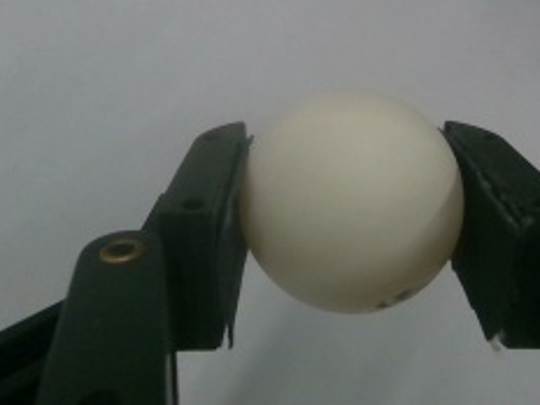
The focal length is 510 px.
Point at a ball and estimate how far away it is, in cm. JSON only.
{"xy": [350, 199], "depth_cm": 7.0}
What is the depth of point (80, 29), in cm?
20.5
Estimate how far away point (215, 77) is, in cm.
20.6
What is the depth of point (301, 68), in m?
0.218
